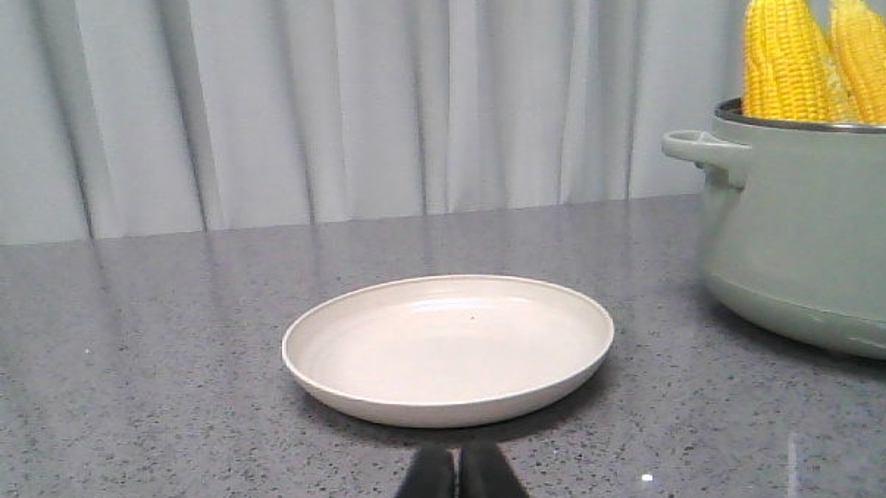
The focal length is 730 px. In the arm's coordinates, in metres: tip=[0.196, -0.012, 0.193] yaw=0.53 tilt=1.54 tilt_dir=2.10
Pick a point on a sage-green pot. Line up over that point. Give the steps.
Sage-green pot: pixel (820, 210)
Spot straight below the gripper: (454, 497)
Gap right in the picture: about 0.195 m
Gap up in the picture: about 0.276 m
Picture right, in the arm's axes = (cos(yaw), sin(yaw)) = (cos(0.53), sin(0.53)) = (0.863, 0.506)
Picture up, in the arm's axes = (-sin(yaw), cos(yaw)) = (-0.506, 0.863)
Move = gap right * picture right + gap up * picture up = 0.195 * (0.863, 0.506) + 0.276 * (-0.506, 0.863) = (0.029, 0.337) m
Target = tip + move = (0.196, -0.012) + (0.029, 0.337) = (0.225, 0.325) m
Length of the move = sqrt(0.029^2 + 0.337^2) = 0.338 m
Already lined up (within 0.02 m)? 0.338 >= 0.02, so no
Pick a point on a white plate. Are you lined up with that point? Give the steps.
White plate: pixel (435, 350)
Spot straight below the gripper: (454, 497)
Gap right in the picture: about -0.014 m
Gap up in the picture: about 0.314 m
Picture right, in the arm's axes = (cos(yaw), sin(yaw)) = (cos(0.53), sin(0.53)) = (0.863, 0.506)
Picture up, in the arm's axes = (-sin(yaw), cos(yaw)) = (-0.506, 0.863)
Move = gap right * picture right + gap up * picture up = -0.014 * (0.863, 0.506) + 0.314 * (-0.506, 0.863) = (-0.171, 0.264) m
Target = tip + move = (0.196, -0.012) + (-0.171, 0.264) = (0.025, 0.252) m
Length of the move = sqrt((-0.171)^2 + 0.264^2) = 0.315 m
Lined up (within 0.02 m)? 0.315 >= 0.02, so no
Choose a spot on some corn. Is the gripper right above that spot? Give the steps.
Corn: pixel (791, 71)
Spot straight below the gripper: (454, 497)
Gap right in the picture: about 0.215 m
Gap up in the picture: about 0.370 m
Picture right, in the arm's axes = (cos(yaw), sin(yaw)) = (cos(0.53), sin(0.53)) = (0.863, 0.506)
Picture up, in the arm's axes = (-sin(yaw), cos(yaw)) = (-0.506, 0.863)
Move = gap right * picture right + gap up * picture up = 0.215 * (0.863, 0.506) + 0.370 * (-0.506, 0.863) = (-0.002, 0.428) m
Target = tip + move = (0.196, -0.012) + (-0.002, 0.428) = (0.194, 0.416) m
Length of the move = sqrt((-0.002)^2 + 0.428^2) = 0.428 m
Lined up (within 0.02 m)? 0.428 >= 0.02, so no
